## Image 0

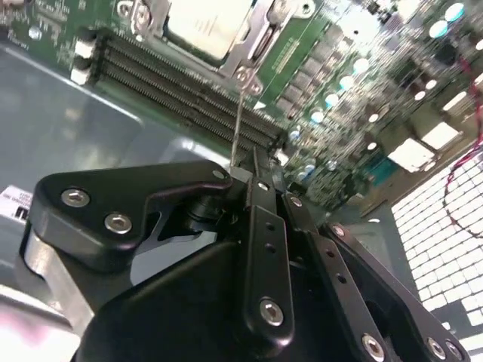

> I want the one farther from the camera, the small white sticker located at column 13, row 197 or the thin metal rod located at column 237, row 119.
The farther one is the thin metal rod.
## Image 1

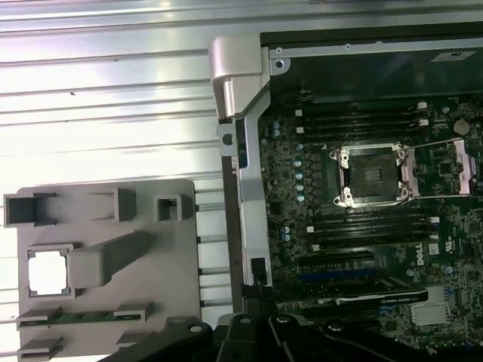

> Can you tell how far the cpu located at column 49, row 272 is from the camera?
About 34.6 centimeters from the camera.
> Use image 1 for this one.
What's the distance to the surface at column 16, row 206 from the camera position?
Approximately 33.5 centimeters.
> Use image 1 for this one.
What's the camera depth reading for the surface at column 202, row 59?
Close to 38.1 centimeters.
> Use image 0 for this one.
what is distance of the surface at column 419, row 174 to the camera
Depth: 19.3 centimeters.
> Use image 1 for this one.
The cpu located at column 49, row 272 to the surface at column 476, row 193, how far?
Looks like 52.3 centimeters.
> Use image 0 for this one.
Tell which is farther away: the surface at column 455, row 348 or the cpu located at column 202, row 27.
That would be the cpu located at column 202, row 27.
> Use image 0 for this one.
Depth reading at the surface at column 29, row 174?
It's about 15.8 centimeters away.
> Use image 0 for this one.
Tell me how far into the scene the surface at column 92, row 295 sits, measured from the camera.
Looks like 6.3 centimeters.
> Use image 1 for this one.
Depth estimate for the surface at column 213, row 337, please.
About 11.1 centimeters from the camera.
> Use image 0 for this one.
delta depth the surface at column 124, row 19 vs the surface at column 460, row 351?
The gap is 10.8 centimeters.
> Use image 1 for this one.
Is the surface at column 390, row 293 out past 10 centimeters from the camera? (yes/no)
yes
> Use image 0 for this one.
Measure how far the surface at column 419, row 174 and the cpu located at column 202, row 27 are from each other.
Around 16.6 centimeters, point to point.
